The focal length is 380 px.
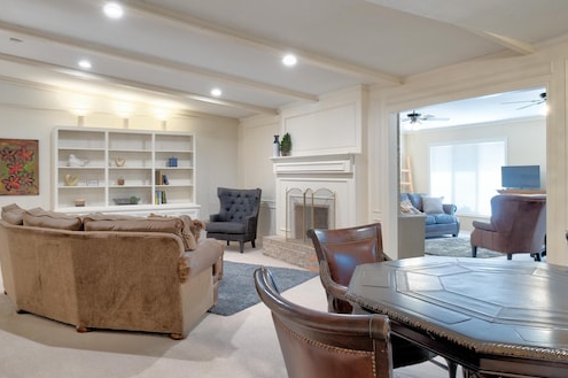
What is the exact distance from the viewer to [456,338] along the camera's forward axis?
3.71ft

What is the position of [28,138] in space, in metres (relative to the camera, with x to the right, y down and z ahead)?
(-4.06, -0.80, 5.62)

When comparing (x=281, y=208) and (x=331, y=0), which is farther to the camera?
(x=281, y=208)

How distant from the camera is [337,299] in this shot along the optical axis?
2.05 m

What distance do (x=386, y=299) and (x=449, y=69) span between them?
341 cm

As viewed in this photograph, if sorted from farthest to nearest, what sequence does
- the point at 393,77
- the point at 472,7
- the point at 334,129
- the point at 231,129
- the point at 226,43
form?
1. the point at 231,129
2. the point at 334,129
3. the point at 393,77
4. the point at 226,43
5. the point at 472,7

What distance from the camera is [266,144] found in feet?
23.3

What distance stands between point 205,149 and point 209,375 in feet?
17.9

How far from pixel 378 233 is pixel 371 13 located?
1673 mm

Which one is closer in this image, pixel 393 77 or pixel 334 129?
pixel 393 77

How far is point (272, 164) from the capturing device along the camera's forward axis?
6916 mm

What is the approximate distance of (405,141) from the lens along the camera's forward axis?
9976mm

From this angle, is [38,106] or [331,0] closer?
[331,0]

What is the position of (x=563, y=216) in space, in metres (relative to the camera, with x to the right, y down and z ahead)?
(2.29, 0.22, 3.30)

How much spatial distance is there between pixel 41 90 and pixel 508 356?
6.78 metres

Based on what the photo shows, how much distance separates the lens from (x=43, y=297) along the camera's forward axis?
9.86 ft

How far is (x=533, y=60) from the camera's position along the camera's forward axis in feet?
11.2

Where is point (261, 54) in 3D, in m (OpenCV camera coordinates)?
(-0.25, -1.45, 3.97)

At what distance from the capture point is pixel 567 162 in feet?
10.7

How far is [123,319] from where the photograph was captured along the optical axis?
9.28 feet

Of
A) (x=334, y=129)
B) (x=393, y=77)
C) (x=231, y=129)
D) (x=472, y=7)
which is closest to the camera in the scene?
(x=472, y=7)

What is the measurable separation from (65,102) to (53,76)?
78 centimetres

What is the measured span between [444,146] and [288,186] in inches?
194
